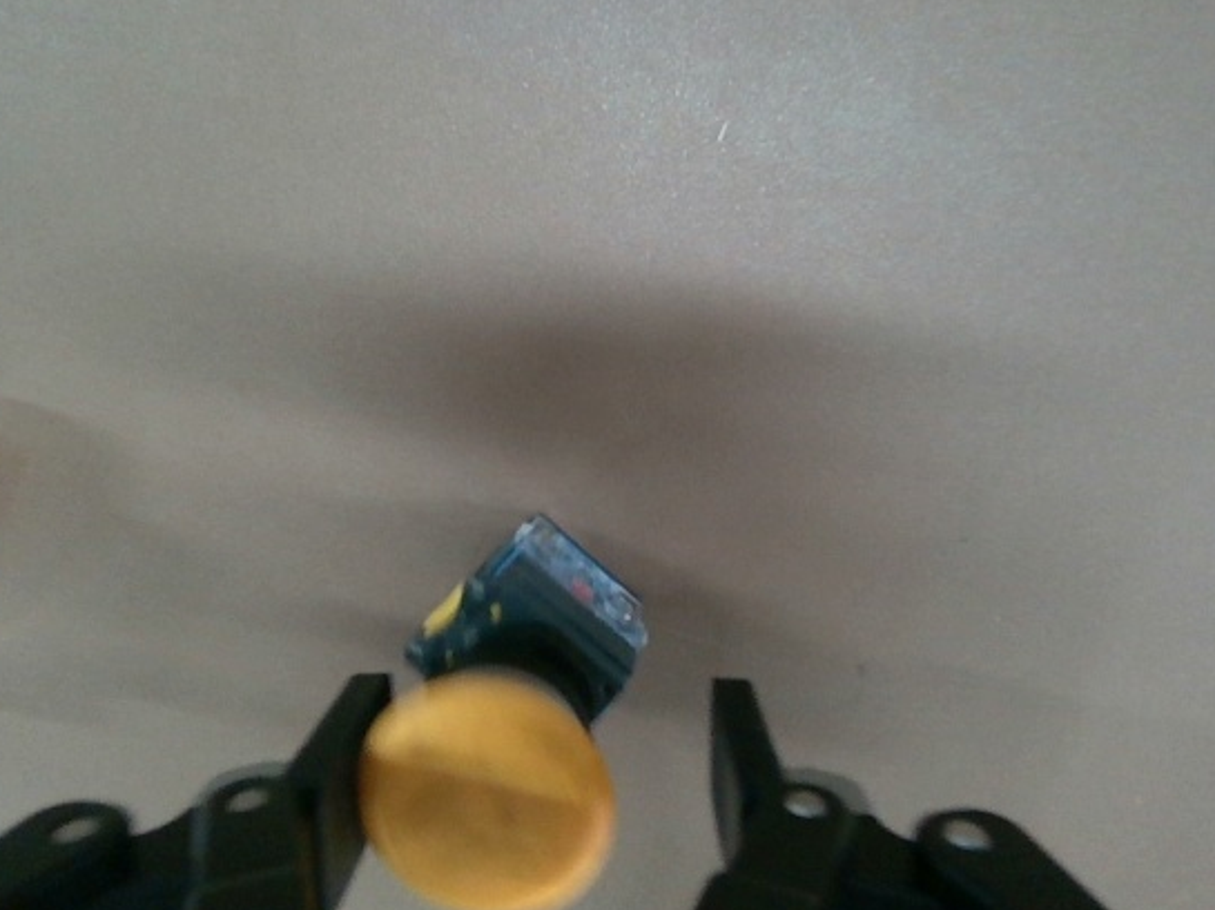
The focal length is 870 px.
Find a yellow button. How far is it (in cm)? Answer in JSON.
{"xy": [487, 790], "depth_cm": 12.4}
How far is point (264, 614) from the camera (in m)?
0.208
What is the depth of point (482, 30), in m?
0.179
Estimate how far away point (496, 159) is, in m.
0.184
